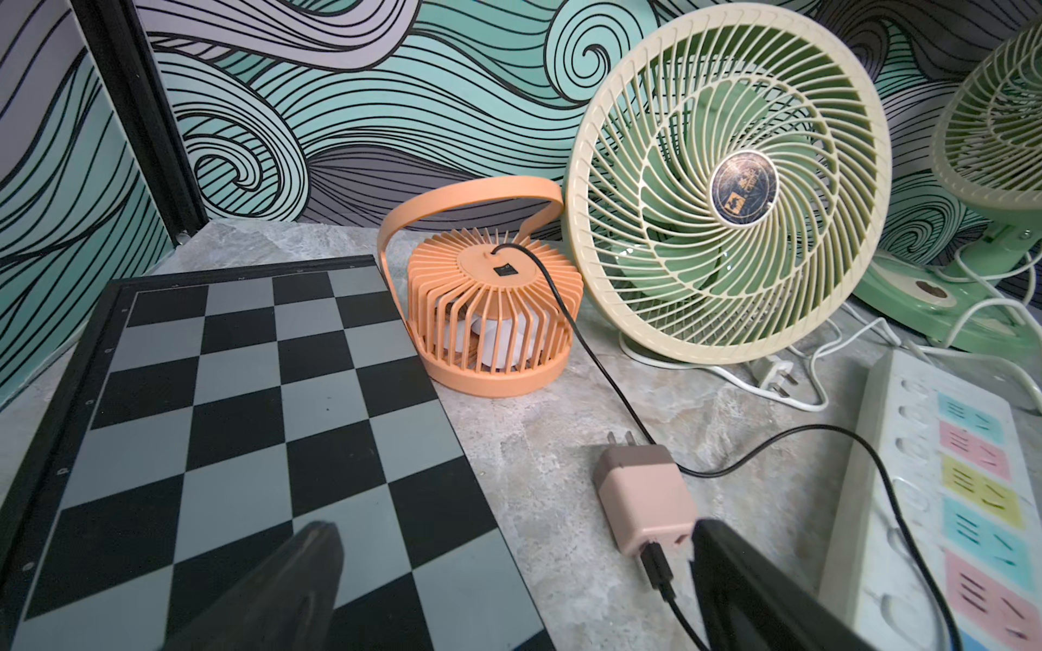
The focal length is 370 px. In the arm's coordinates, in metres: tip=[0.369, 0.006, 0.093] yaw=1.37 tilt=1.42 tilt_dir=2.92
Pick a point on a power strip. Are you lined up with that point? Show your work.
Power strip: pixel (939, 428)
Going straight down, the gripper lands at: (498, 613)
Gap right in the picture ~ 0.298 m
Gap up in the picture ~ 0.115 m
Picture right, in the arm's axes = (cos(yaw), sin(yaw)) = (cos(1.37), sin(1.37)) = (0.199, 0.980)
Picture up, in the arm's axes = (-sin(yaw), cos(yaw)) = (-0.980, 0.199)
Move = gap right * picture right + gap up * picture up = 0.298 * (0.199, 0.980) + 0.115 * (-0.980, 0.199) = (-0.053, 0.315) m
New position = tip + move = (0.369, 0.006) + (-0.053, 0.315) = (0.316, 0.321) m
Distance to move = sqrt((-0.053)**2 + 0.315**2) = 0.319 m
Lined up (within 0.02 m)? 0.319 >= 0.02, so no
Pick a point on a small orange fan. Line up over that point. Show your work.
Small orange fan: pixel (490, 333)
Going straight down, the gripper lands at: (498, 613)
Gap right in the picture ~ -0.011 m
Gap up in the picture ~ 0.135 m
Picture right, in the arm's axes = (cos(yaw), sin(yaw)) = (cos(1.37), sin(1.37)) = (0.199, 0.980)
Picture up, in the arm's axes = (-sin(yaw), cos(yaw)) = (-0.980, 0.199)
Move = gap right * picture right + gap up * picture up = -0.011 * (0.199, 0.980) + 0.135 * (-0.980, 0.199) = (-0.134, 0.016) m
New position = tip + move = (0.369, 0.006) + (-0.134, 0.016) = (0.235, 0.022) m
Distance to move = sqrt((-0.134)**2 + 0.016**2) = 0.135 m
Already lined up (within 0.02 m)? 0.135 >= 0.02, so no
